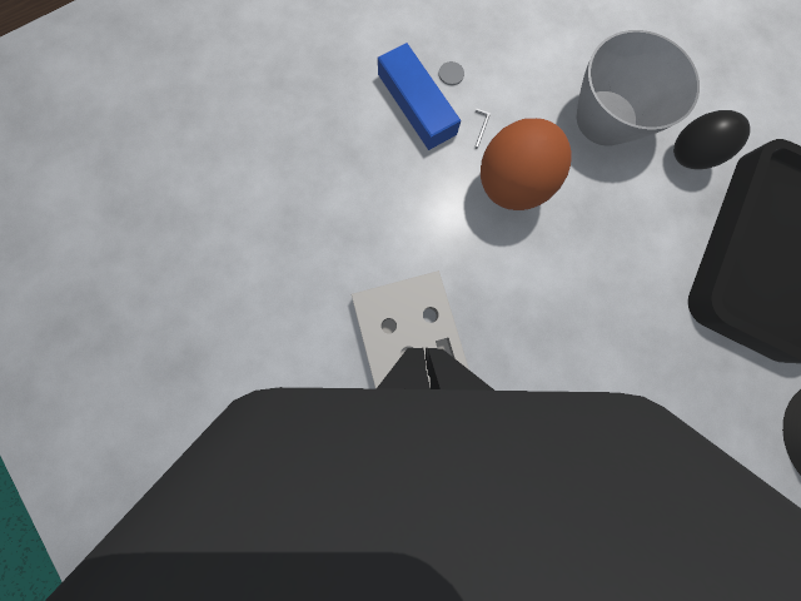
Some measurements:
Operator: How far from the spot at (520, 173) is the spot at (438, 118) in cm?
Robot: 9.1
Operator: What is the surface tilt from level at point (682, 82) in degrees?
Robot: 73
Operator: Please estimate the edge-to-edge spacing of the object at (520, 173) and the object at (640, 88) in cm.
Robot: 4.1
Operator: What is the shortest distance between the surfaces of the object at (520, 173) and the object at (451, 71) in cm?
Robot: 8.2
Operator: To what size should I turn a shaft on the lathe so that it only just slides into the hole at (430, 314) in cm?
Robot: 1.2
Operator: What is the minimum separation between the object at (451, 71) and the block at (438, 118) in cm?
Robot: 1.8
